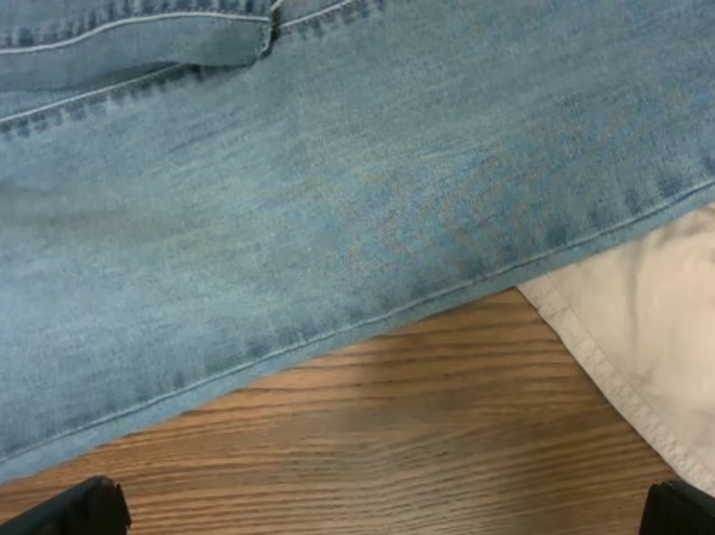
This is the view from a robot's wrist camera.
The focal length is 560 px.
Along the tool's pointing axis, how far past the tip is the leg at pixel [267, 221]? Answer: 7.4 in
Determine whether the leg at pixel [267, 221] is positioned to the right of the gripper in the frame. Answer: No
